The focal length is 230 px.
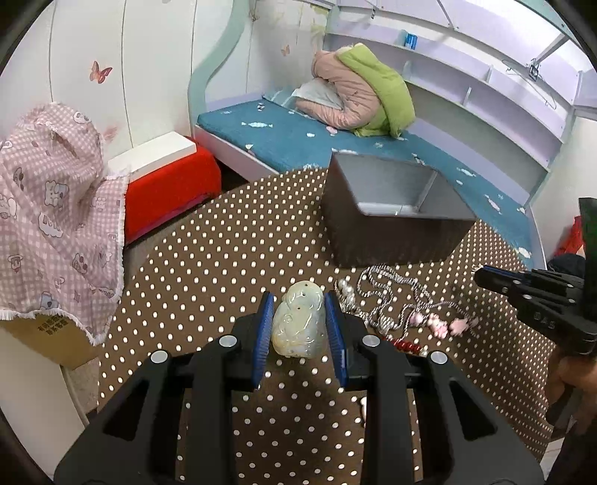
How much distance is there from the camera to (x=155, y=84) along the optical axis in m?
0.81

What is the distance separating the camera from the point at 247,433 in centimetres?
10.6

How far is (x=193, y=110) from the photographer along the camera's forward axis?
108.5 centimetres

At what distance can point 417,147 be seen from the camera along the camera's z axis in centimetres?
122.2

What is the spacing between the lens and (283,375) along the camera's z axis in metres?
0.14

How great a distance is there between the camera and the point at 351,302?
17.9 cm

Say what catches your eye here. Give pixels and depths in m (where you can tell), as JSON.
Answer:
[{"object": "dotted tablecloth", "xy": [208, 261], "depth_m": 0.193}, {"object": "pale jade pendant", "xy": [299, 324], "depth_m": 0.107}, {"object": "grey box", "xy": [392, 209]}]

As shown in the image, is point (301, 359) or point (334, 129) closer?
point (301, 359)

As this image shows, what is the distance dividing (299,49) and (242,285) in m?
1.83

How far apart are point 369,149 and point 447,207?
3.159 ft

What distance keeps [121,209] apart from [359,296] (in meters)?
1.00

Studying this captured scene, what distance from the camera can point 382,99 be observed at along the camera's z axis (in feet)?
3.34

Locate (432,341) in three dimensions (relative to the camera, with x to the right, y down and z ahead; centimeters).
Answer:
(11.9, 9.0, 16.4)

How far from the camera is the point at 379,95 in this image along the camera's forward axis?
3.297 ft

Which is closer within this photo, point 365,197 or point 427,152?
point 365,197

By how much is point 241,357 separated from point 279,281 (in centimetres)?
12.2

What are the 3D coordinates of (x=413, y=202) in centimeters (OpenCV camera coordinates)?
(15.4, -5.0, 27.8)

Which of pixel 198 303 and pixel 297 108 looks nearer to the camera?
pixel 198 303
